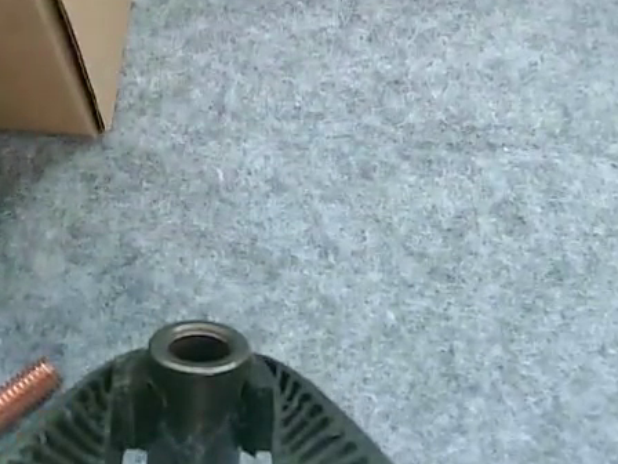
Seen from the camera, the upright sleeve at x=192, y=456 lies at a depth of 11 cm.
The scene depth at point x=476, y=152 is 19 cm.
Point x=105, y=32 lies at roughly 17 cm from the camera.
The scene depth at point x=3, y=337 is 16 cm.
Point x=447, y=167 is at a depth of 19 cm.
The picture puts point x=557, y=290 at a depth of 18 cm.
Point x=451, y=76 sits 20 cm from the camera.
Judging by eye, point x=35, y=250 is 17 cm from the camera.
